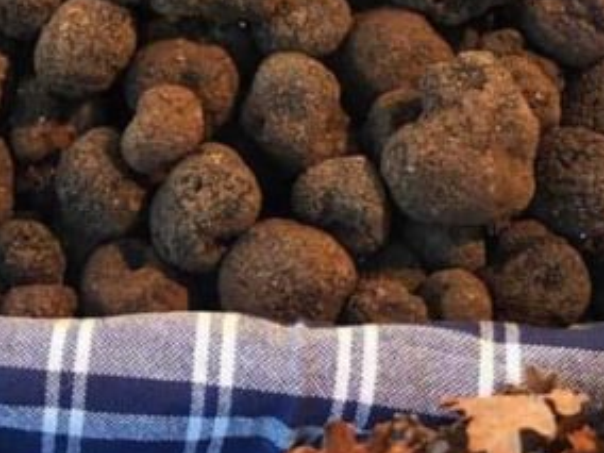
Question: what depth is the small truffle @ (x=286, y=273) at
Answer: About 80.4 cm.

Question: How far is the pile of truffle @ (x=149, y=94) from me, looking through this camera?
Answer: About 83.8 cm.

Question: Under 150 cm from the camera, the spot at (x=147, y=256)? Reply YES or NO.
Answer: YES.

